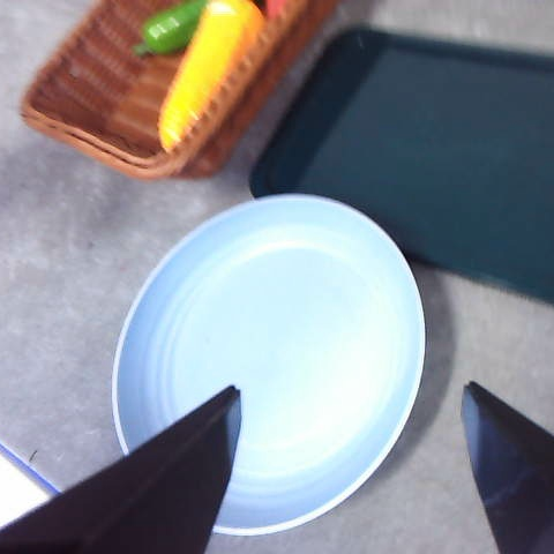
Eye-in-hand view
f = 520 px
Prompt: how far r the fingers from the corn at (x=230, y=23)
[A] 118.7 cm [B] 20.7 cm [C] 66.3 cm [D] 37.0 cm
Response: [D]

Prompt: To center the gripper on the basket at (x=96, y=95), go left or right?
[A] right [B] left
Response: [B]

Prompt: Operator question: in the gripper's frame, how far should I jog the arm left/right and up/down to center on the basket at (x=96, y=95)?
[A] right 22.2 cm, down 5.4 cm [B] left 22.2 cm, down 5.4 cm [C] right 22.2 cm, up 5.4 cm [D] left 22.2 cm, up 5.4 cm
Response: [D]

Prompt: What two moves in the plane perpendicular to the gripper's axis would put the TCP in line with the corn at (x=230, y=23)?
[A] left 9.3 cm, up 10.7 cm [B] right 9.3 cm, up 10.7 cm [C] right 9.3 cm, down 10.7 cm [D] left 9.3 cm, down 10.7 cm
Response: [A]

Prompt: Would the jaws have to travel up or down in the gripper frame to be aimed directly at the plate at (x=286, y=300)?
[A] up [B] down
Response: [B]

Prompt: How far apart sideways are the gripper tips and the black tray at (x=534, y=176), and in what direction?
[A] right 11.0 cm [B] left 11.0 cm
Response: [A]

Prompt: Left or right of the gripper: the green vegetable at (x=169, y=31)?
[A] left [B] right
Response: [A]

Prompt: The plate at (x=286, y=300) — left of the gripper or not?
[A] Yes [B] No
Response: [A]

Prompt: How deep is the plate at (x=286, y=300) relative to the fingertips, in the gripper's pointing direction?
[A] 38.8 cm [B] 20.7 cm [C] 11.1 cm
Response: [B]

